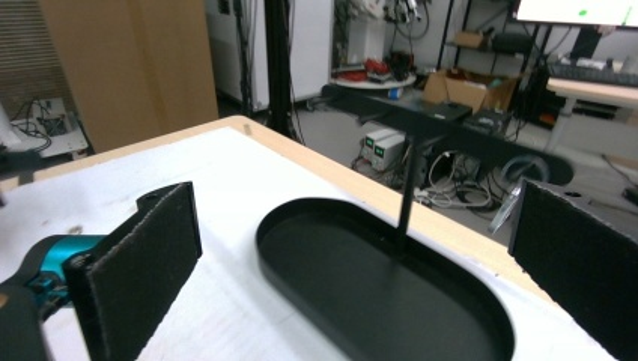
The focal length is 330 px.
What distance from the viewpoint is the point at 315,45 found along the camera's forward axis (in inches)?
93.08

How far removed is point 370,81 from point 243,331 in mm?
2733

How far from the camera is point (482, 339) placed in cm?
31.3

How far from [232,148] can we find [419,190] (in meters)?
1.233

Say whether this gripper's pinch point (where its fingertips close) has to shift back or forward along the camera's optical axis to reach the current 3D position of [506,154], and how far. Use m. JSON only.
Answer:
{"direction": "forward", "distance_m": 0.134}

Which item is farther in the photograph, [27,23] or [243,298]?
[27,23]

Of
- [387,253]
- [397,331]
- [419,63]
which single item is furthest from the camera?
[419,63]

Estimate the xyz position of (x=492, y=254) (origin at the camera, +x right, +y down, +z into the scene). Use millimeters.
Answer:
(233, 100, 435)

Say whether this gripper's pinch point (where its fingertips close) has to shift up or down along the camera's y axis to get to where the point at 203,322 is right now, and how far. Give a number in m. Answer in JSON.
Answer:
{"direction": "down", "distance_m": 0.135}

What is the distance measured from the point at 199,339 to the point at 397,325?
19.3 cm

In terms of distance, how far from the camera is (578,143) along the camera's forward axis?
59.00 inches

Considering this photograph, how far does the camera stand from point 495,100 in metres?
2.250

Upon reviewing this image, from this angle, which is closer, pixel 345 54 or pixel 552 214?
pixel 552 214

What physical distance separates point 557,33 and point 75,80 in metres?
3.063

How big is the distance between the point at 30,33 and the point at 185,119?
36.61 inches

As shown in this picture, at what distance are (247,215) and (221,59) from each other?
2.108m

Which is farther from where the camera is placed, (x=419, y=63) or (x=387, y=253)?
(x=419, y=63)

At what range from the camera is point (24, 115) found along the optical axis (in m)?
1.938

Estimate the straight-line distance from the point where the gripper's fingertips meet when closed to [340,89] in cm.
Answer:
25.5

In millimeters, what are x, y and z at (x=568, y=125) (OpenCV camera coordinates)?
(1139, -249, 1482)

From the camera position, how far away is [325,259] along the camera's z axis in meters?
0.396

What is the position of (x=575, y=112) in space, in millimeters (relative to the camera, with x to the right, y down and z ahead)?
(1164, -308, 1470)

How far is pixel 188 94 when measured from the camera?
1955mm

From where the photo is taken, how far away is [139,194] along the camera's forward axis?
0.502 metres

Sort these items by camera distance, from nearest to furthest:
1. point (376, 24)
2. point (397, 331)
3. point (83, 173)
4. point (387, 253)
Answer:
point (397, 331)
point (387, 253)
point (83, 173)
point (376, 24)

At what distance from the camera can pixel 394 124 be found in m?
0.311

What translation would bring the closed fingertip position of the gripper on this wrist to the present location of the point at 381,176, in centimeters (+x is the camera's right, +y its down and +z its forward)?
(32.4, -2.4, 162.6)
